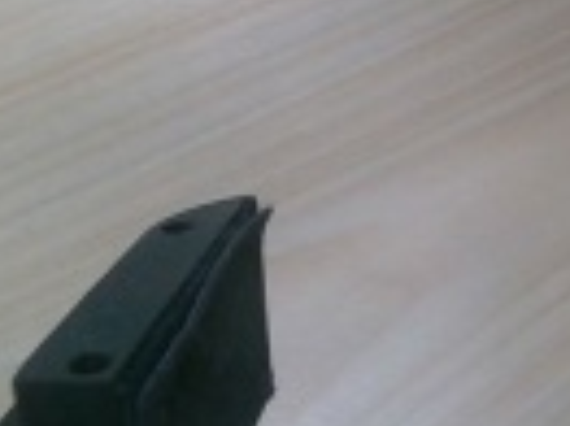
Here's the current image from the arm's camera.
Operator: Need depth of the point at (36, 54) from the camera.
Robot: Roughly 219 mm
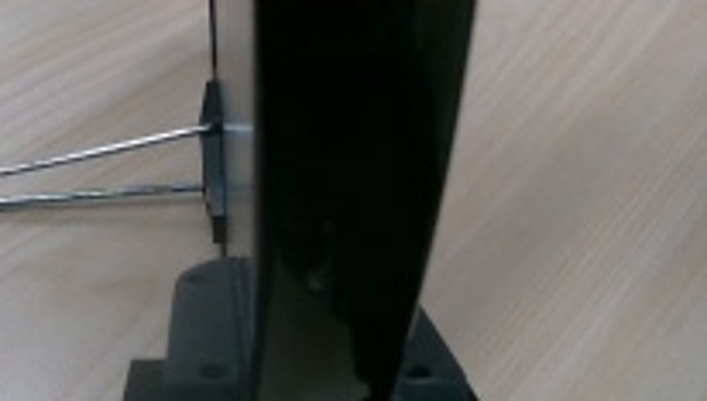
Operator: Need depth of the point at (595, 296) from the camera.
Robot: Roughly 238 mm
